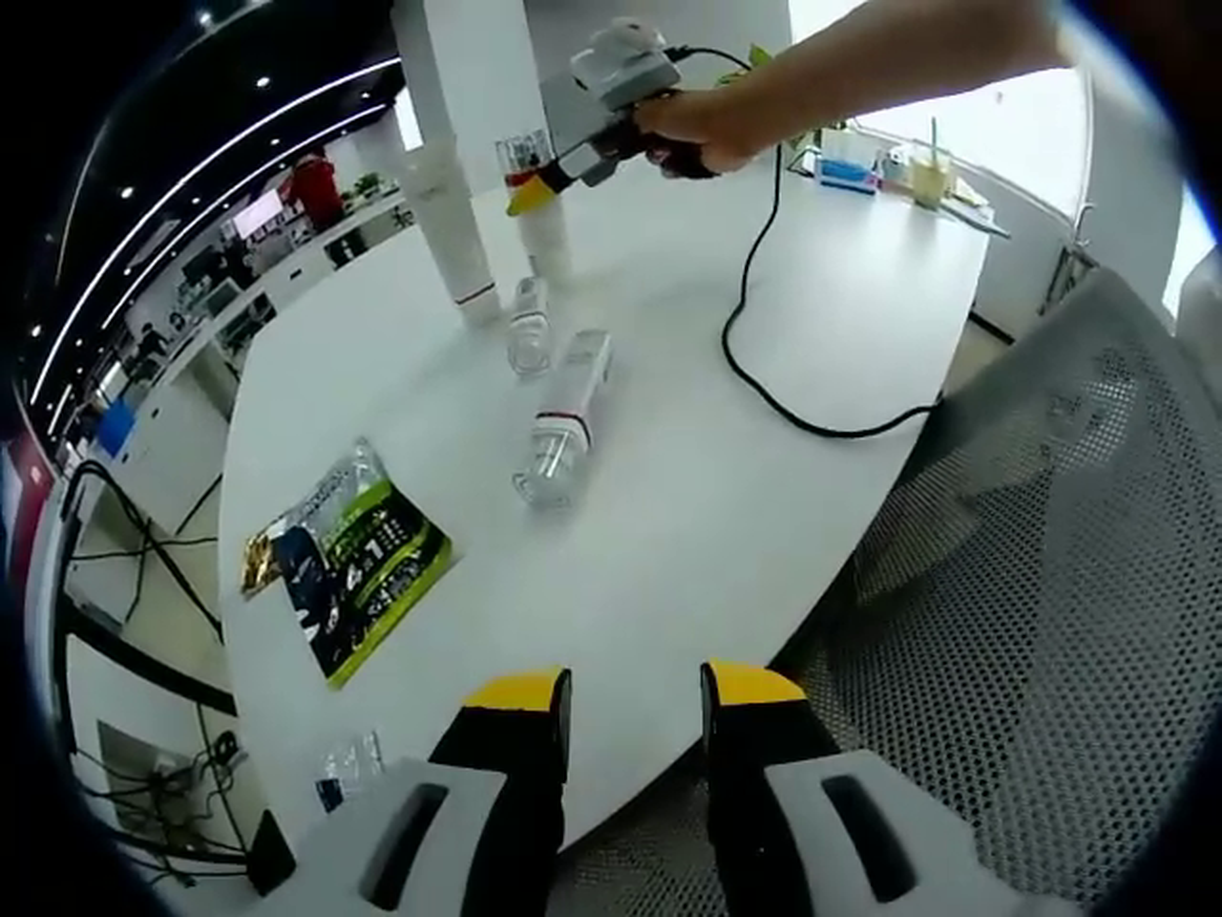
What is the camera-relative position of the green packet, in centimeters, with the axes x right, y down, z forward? [-16.4, 4.2, 20.2]
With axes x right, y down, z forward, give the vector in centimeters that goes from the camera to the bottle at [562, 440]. [-3.4, -2.2, 20.1]
